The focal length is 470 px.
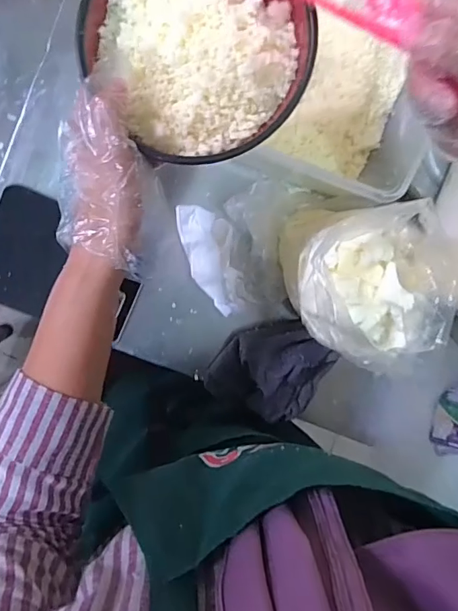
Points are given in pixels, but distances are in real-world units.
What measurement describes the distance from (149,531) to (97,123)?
24.7 cm

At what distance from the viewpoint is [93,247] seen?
291mm

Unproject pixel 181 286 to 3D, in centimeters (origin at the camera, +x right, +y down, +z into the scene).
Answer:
(-5.8, -2.3, 54.5)

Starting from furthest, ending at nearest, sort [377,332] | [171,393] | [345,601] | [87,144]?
[171,393], [377,332], [87,144], [345,601]

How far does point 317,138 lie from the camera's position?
500 millimetres

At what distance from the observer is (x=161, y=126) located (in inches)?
11.76

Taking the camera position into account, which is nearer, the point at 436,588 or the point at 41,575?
the point at 436,588

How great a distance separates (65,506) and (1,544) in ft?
0.18

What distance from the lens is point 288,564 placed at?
21.6 centimetres

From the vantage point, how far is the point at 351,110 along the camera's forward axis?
0.49m

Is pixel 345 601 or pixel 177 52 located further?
pixel 177 52

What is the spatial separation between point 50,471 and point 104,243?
6.47 inches

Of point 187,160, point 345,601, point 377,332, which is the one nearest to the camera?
point 345,601

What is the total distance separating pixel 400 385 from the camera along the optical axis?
0.60 meters

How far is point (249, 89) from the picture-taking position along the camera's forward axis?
0.974 feet

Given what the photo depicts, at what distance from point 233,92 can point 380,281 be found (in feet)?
0.70

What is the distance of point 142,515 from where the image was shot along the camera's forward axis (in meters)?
0.30

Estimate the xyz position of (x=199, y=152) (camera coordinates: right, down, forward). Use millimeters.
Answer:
(-22, -104, 313)

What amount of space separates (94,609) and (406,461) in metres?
0.46

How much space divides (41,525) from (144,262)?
298 mm

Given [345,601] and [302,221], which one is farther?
[302,221]

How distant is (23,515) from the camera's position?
1.004 ft

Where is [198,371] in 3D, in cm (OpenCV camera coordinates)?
(-4.0, 7.9, 56.8)
